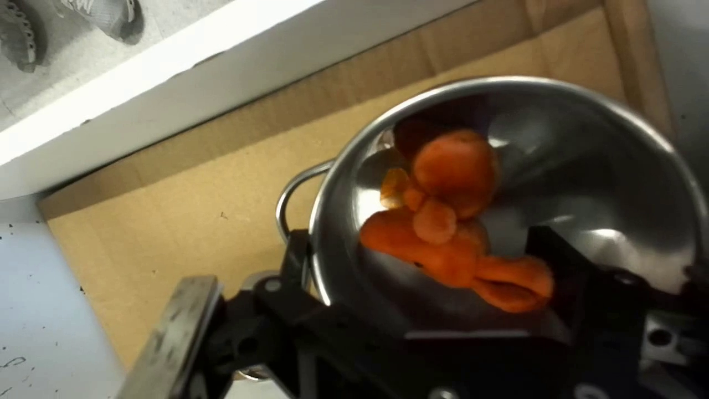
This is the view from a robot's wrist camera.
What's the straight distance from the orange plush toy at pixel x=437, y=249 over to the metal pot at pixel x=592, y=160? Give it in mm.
Around 65mm, point to point.
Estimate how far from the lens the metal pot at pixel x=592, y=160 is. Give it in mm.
145mm from the camera.
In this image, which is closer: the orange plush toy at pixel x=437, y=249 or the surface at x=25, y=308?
Looks like the orange plush toy at pixel x=437, y=249.
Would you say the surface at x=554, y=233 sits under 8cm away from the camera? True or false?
False.
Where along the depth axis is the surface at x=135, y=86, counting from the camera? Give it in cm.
13.3cm or so.
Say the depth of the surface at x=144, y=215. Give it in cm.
About 24.0cm.
